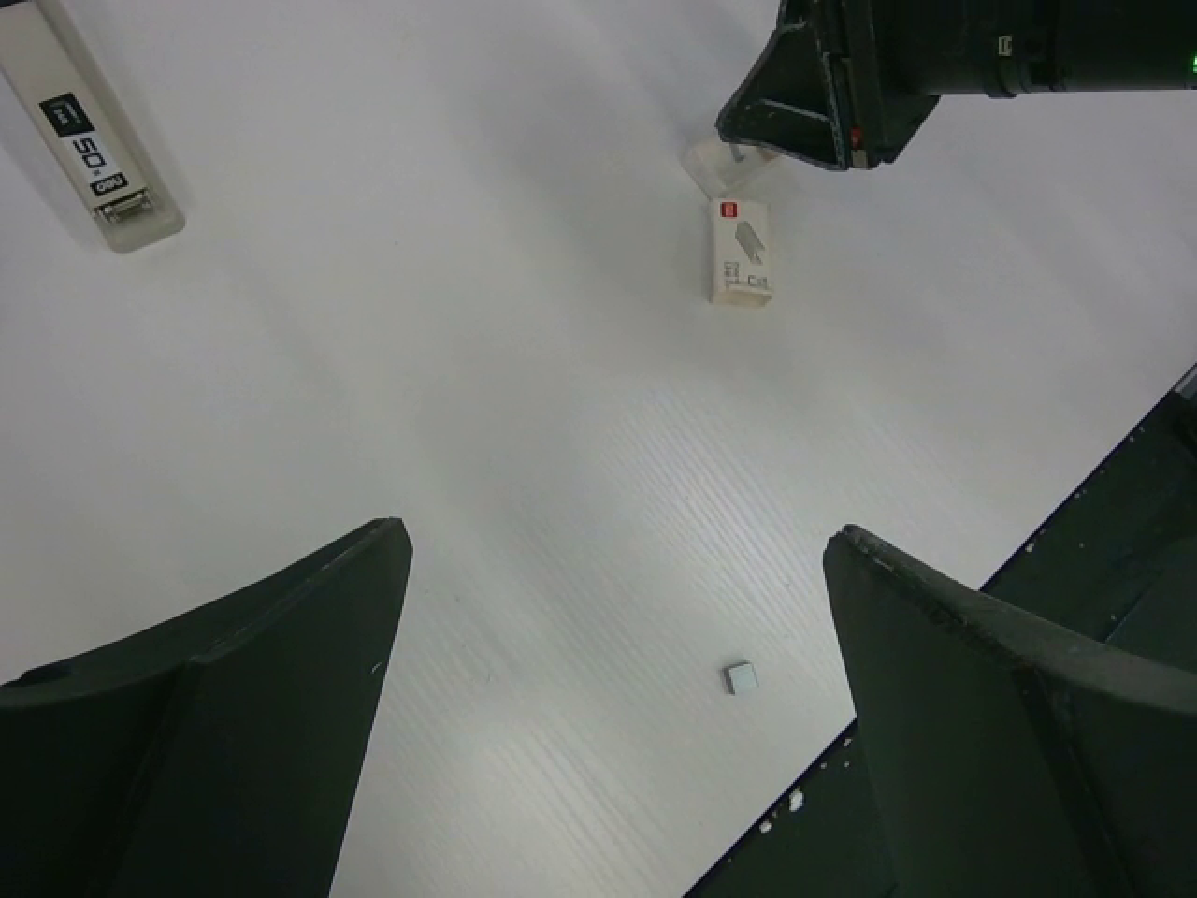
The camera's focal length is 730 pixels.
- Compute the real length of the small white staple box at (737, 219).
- Approximately 5.5 centimeters
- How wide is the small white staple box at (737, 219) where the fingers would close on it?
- Approximately 2.9 centimeters
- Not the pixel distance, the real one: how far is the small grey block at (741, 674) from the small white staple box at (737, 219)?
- Approximately 22.4 centimeters
